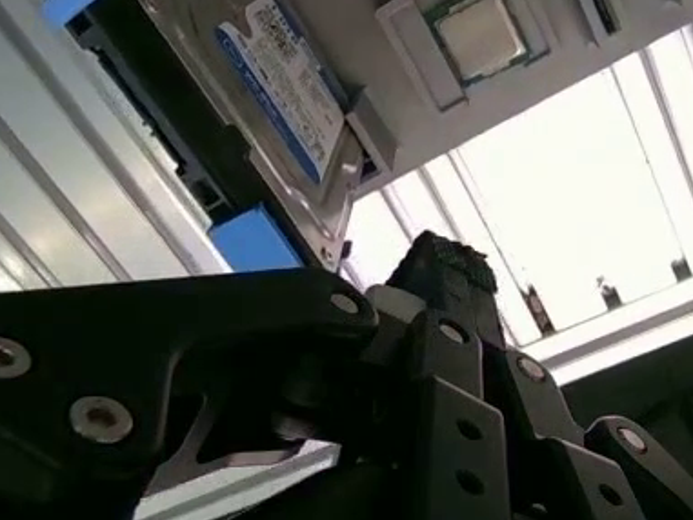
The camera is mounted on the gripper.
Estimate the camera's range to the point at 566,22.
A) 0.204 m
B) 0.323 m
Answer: B) 0.323 m
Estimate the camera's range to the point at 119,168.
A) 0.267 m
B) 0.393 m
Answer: B) 0.393 m
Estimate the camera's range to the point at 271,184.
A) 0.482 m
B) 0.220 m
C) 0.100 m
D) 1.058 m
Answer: B) 0.220 m
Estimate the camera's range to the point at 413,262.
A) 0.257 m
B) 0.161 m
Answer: B) 0.161 m
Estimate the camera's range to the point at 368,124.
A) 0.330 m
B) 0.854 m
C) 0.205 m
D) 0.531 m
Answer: A) 0.330 m
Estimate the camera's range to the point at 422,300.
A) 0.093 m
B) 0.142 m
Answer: B) 0.142 m
